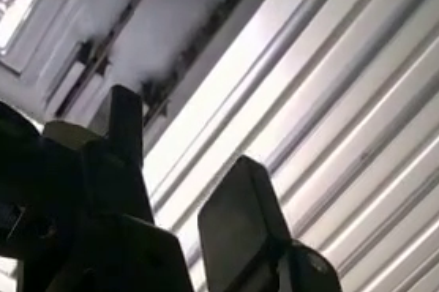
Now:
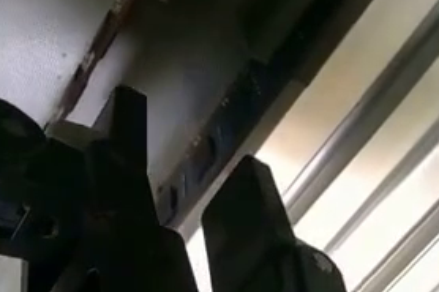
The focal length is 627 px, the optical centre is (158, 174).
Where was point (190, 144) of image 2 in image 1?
[203, 24]
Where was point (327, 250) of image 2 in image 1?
[277, 101]
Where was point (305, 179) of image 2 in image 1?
[265, 55]
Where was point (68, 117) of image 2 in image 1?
[137, 5]
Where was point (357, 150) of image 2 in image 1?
[295, 38]
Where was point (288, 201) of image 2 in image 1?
[255, 68]
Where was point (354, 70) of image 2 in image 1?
out of view
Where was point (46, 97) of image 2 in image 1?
out of view
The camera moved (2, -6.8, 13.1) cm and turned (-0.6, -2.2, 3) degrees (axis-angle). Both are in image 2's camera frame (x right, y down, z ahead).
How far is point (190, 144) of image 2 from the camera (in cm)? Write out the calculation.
Same point in image 1: (203, 24)
Lens distortion: small
With the camera's turn undone = (203, 24) rotated by (0.6, 2.2, -3) degrees = (219, 14)
Disparity in y = 14 − 144 = -130 px
Pixels from centre = 14 − 174 = -160 px
Depth = (focal length × move down − pixels from centre × move ahead) / disparity = (627 × (-6.8) − (-160) × 13.1) / (-130) = (-4263.6 − (-2096)) / (-130) = -2167.6 / (-130) = 16.7 cm
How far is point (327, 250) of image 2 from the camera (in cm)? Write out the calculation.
Same point in image 1: (277, 101)
Lens distortion: small
With the camera's turn undone = (277, 101) rotated by (0.6, 2.2, -3) degrees = (298, 87)
Disparity in y = 87 − 250 = -163 px
Pixels from centre = 87 − 174 = -87 px
Depth = (focal length × move down − pixels from centre × move ahead) / disparity = (627 × (-6.8) − (-87) × 13.1) / (-163) = (-4263.6 − (-1139.7)) / (-163) = -3123.9 / (-163) = 19.2 cm
